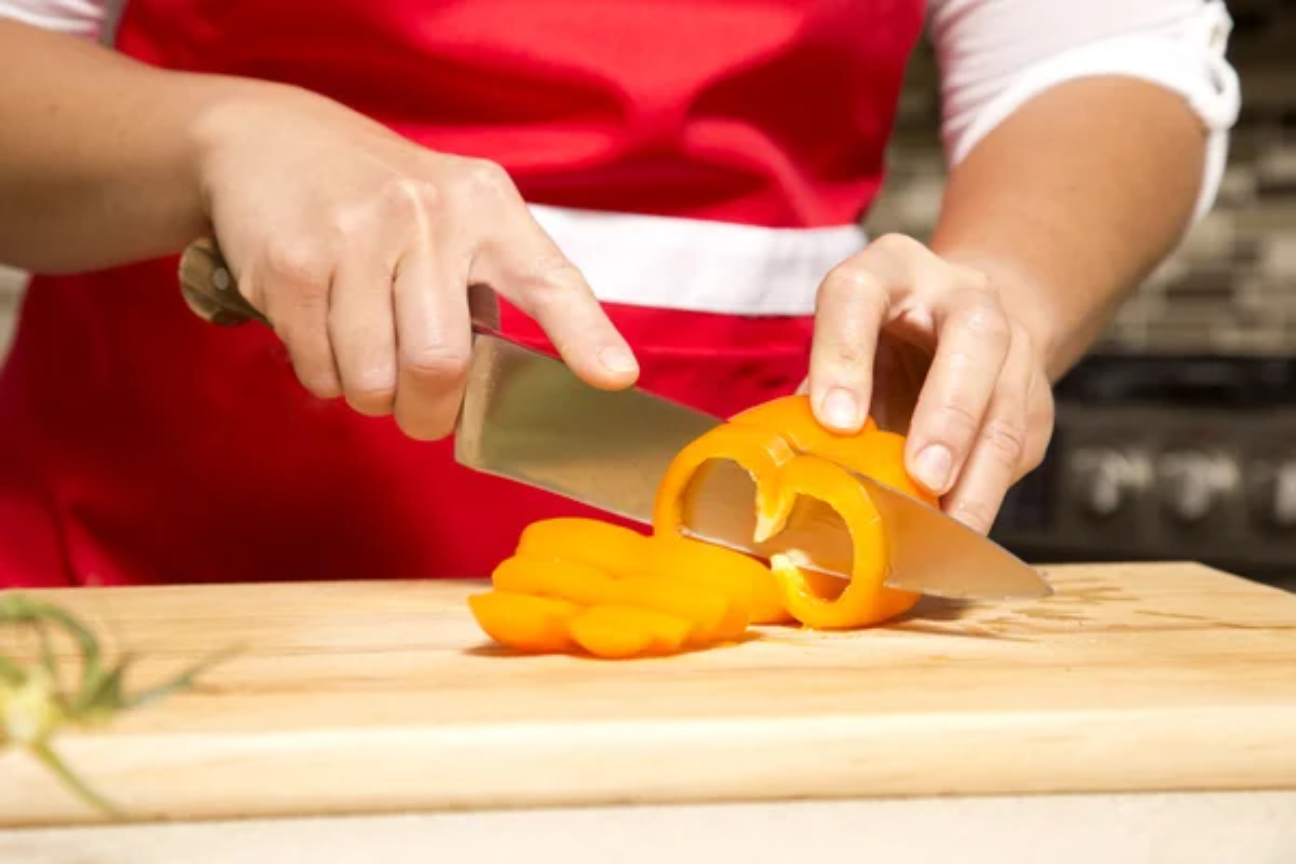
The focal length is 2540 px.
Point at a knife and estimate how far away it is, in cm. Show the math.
Pixel: (640, 448)
Opposite edges: (180, 279), (1035, 597)
Span in pixels = sqrt((1035 - 180)**2 + (597 - 279)**2) = 912 px
Real span ~ 31.0 cm
Depth = focal length * real span / span in pixels = 2540 * 31.0 / 912 = 86.3 cm
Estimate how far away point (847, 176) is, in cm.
104.0
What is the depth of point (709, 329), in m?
0.971
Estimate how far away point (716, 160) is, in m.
0.952
